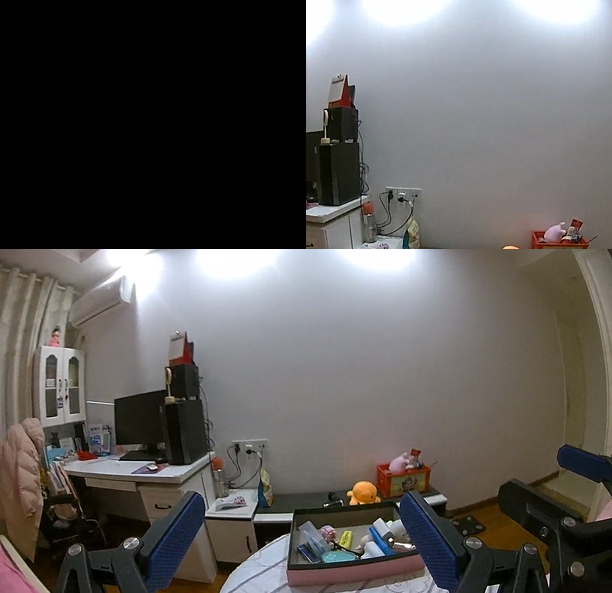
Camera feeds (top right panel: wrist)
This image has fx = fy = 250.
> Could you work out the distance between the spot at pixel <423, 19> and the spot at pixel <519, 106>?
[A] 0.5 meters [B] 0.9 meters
B
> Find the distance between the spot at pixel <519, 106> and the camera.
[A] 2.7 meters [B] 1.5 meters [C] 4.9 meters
B
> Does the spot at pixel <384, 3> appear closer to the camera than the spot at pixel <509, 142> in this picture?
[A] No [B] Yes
A
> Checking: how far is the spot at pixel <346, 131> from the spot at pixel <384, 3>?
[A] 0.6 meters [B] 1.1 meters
B
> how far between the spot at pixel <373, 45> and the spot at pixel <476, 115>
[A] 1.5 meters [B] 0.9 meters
B
